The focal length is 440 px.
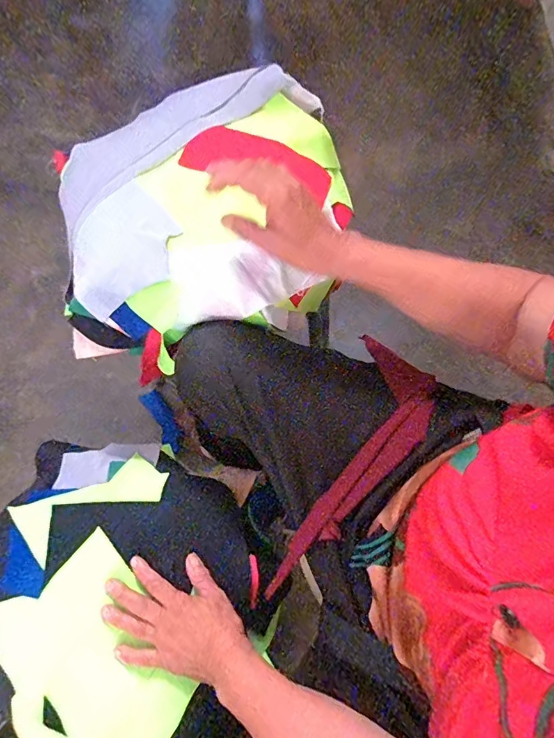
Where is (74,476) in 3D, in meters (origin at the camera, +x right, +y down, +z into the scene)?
(-0.255, 0.136, 0.550)

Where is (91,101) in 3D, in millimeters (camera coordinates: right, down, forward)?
(-518, -746, 1214)

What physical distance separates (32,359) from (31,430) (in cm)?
15.5

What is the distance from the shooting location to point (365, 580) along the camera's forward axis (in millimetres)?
408

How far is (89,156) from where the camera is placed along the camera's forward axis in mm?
538

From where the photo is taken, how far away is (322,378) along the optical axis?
536 mm

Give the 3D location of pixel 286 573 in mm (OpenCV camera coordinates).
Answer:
(10, 216, 459)

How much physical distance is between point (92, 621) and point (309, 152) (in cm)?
62.4

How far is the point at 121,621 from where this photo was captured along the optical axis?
1.545ft

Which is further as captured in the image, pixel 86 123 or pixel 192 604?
pixel 86 123

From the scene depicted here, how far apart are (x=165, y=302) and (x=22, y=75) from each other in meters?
1.10

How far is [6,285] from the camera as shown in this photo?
0.96m

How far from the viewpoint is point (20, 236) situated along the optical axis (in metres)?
0.98

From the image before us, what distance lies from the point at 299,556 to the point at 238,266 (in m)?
0.31

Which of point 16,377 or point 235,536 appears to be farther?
point 16,377

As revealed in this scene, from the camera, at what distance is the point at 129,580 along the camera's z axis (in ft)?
1.60

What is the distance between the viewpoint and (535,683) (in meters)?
0.21

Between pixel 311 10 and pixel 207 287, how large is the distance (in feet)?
2.83

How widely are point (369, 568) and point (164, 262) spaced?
0.37 m

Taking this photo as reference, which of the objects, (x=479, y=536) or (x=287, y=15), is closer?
(x=479, y=536)

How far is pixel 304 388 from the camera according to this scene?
0.55m

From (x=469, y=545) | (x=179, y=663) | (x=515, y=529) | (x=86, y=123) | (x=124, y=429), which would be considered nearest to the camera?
(x=515, y=529)

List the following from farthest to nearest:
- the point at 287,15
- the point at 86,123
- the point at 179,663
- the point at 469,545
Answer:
the point at 86,123 → the point at 287,15 → the point at 179,663 → the point at 469,545
